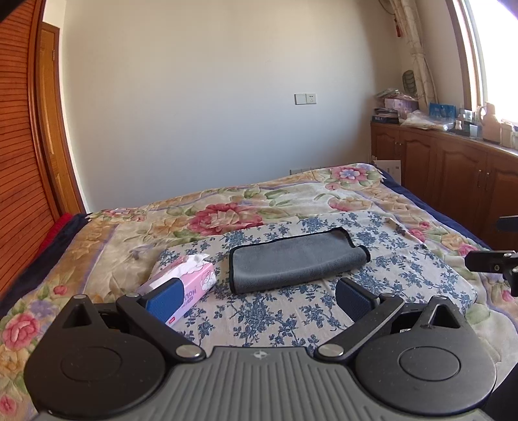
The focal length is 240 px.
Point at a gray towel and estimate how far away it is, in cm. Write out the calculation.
Location: (292, 260)
Edges: (229, 272), (365, 247)
Span in the image = sqrt((365 - 229)^2 + (272 - 247)^2) = 138 px
True span ≈ 29.6 cm
Distance from the camera = focal length * true span / span in the image = 240 * 29.6 / 138 = 51.5 cm
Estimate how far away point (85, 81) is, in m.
1.26
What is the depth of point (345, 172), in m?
1.12
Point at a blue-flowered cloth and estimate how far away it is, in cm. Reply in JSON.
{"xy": [303, 314], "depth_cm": 39.3}
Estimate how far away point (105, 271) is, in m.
0.58
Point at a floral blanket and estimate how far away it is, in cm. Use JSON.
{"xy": [114, 253], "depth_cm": 66.9}
